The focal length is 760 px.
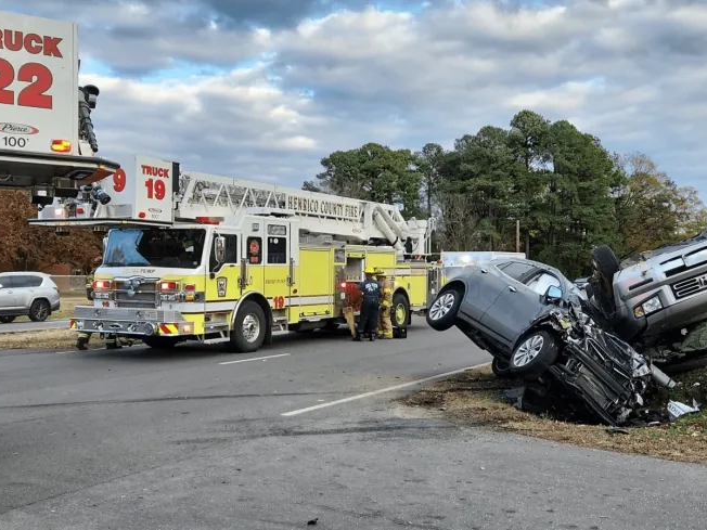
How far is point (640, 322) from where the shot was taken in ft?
28.8

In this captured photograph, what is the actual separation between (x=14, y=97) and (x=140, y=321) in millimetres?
7583

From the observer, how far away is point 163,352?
48.5 feet

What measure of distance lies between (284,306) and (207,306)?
2.50 metres

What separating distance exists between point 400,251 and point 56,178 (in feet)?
47.7

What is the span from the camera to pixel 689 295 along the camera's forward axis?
28.0 feet

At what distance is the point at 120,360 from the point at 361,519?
377 inches

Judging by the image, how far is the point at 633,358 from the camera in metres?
8.52

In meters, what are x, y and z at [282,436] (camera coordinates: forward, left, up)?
(7.48, 0.70, -1.69)

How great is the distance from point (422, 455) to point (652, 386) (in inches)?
160

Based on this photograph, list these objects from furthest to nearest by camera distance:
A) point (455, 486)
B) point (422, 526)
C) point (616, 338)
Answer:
point (616, 338) > point (455, 486) > point (422, 526)

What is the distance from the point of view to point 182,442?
7143mm

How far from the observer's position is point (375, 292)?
17046 millimetres

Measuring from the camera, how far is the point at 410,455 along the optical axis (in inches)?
265

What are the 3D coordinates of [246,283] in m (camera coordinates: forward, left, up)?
(14.51, 2.04, -0.35)

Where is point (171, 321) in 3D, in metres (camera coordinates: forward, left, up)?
(13.01, 3.12, -0.97)

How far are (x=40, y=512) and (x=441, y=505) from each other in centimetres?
271

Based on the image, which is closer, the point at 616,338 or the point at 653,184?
the point at 616,338

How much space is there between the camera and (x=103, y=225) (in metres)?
13.4

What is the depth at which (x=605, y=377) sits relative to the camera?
8303mm

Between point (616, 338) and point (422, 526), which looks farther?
point (616, 338)

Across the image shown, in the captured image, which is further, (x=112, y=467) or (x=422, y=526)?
(x=112, y=467)

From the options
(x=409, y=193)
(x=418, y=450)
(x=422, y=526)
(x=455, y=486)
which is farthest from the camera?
(x=409, y=193)
